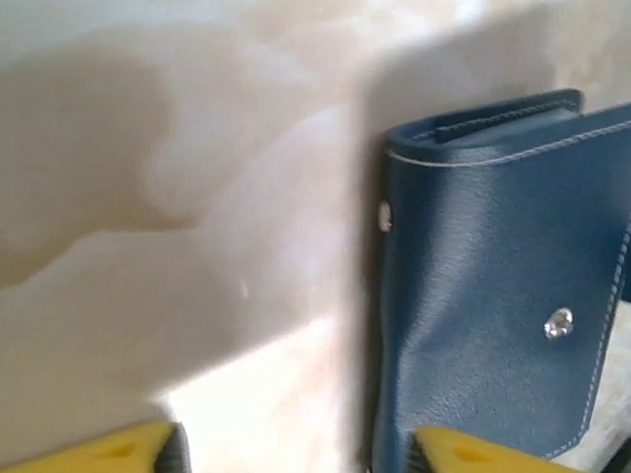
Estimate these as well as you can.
What depth does the camera see point x=245, y=118 at, in inches?
Answer: 3.3 inches
What's the range from the camera to point x=117, y=10, in inches?
Answer: 2.6 inches
Is point x=25, y=155 or is point x=475, y=214 the farther one from the camera?
Answer: point x=475, y=214
For this image, determine the depth of the wallet at x=495, y=288. (Unit: inches)
Answer: 4.7 inches
Give me the range from the camera to point x=481, y=114. (Unit: inches)
Answer: 4.8 inches
how far point x=117, y=10 from the wallet at x=495, y=288
(Unit: inches)
Answer: 3.6 inches
how far point x=330, y=373 from point x=481, y=114
(Unit: inches)
Answer: 2.6 inches
